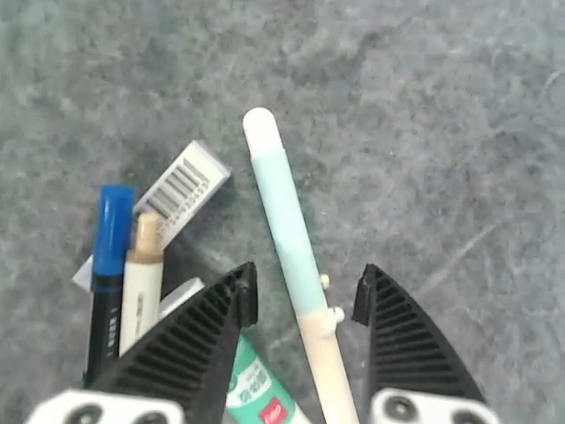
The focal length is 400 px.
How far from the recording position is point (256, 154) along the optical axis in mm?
138

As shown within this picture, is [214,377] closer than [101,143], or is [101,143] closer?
[214,377]

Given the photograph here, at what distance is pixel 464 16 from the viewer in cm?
14.5

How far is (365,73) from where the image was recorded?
0.471 feet

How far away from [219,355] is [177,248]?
57 millimetres

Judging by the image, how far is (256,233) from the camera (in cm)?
14.5

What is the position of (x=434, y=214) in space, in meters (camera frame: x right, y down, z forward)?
(0.055, 0.001, 0.152)

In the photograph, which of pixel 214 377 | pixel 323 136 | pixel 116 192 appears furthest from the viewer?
pixel 323 136

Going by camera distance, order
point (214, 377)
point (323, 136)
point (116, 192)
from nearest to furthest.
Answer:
point (214, 377) → point (116, 192) → point (323, 136)

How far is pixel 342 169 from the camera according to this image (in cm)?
14.6

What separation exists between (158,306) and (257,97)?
78 millimetres

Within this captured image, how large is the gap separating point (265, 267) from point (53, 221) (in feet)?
0.247

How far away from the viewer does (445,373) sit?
8.5cm

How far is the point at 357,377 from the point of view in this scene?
15.5cm

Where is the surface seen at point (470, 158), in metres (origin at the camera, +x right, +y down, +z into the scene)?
(0.068, -0.020, 0.151)

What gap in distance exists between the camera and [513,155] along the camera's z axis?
153mm

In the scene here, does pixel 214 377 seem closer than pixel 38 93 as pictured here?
Yes

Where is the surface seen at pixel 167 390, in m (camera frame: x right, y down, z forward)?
(-0.025, 0.036, 0.081)

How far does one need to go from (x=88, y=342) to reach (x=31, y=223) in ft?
0.159

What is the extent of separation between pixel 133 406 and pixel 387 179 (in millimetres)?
111

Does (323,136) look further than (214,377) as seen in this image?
Yes

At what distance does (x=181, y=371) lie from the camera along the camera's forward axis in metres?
0.087

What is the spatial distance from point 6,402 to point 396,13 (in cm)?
19.9
